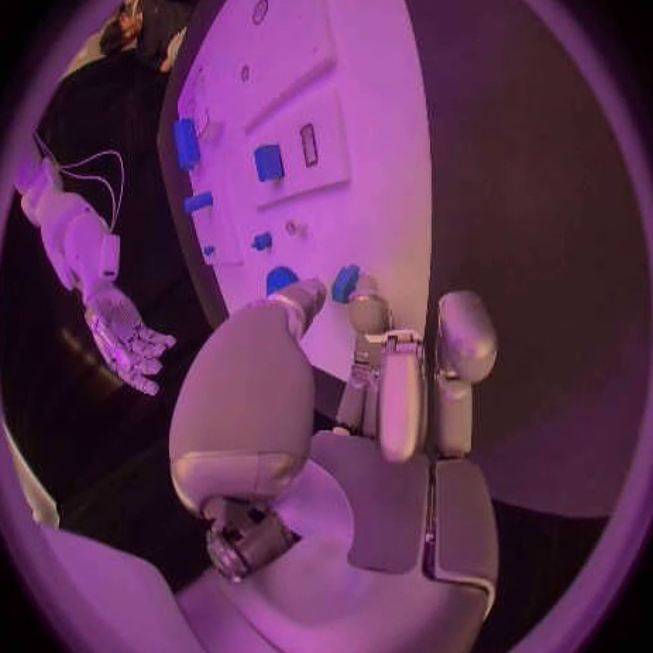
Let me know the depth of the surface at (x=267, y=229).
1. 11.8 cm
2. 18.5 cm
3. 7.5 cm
2
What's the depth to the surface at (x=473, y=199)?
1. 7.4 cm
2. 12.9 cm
1
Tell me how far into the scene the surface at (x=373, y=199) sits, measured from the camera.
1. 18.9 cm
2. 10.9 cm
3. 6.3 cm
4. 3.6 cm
2
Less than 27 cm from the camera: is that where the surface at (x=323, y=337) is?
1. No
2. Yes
2
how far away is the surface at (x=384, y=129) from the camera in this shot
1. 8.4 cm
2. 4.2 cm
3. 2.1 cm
1
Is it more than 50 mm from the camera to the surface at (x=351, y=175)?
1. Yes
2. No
1
